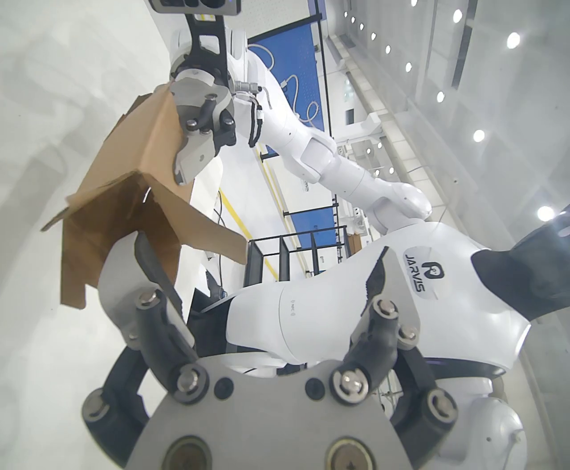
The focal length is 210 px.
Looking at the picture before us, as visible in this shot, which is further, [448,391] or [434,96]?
[434,96]

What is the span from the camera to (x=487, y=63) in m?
2.66

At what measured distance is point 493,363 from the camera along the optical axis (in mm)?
293

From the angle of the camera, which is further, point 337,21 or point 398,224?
point 337,21

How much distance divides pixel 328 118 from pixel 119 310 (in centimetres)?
336.5

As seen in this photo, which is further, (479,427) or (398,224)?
(398,224)

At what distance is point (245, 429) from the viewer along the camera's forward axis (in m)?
0.05

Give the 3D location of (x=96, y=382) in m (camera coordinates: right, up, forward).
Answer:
(-0.219, -0.179, 0.247)

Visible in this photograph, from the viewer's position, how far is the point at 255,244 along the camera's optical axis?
97.26 inches

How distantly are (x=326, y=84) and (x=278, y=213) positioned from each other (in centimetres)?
213.6

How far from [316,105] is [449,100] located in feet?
9.19

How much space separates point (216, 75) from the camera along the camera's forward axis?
22.4 cm

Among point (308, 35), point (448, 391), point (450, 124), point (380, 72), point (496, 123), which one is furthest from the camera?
point (380, 72)

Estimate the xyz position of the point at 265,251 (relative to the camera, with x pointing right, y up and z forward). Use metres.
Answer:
(-0.096, -0.170, 2.793)

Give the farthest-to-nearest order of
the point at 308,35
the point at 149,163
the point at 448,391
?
1. the point at 308,35
2. the point at 448,391
3. the point at 149,163

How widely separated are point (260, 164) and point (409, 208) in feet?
10.29

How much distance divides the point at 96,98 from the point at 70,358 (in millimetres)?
356

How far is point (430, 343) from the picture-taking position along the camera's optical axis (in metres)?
0.32

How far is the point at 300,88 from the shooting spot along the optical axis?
255.7 centimetres

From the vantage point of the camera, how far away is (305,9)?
2.02 m

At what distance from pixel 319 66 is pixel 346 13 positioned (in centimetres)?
437.2

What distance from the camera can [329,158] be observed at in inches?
19.16

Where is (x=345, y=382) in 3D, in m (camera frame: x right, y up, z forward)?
(0.020, -0.039, 0.056)
